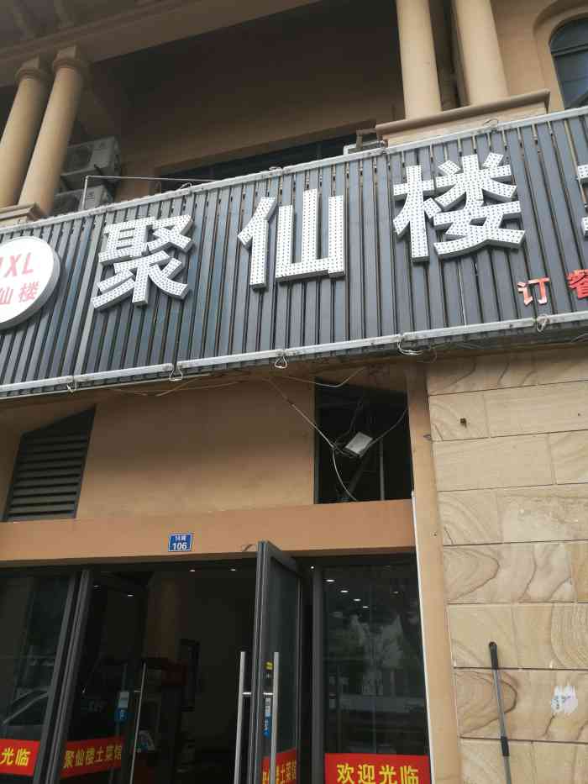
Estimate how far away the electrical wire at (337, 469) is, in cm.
369.8
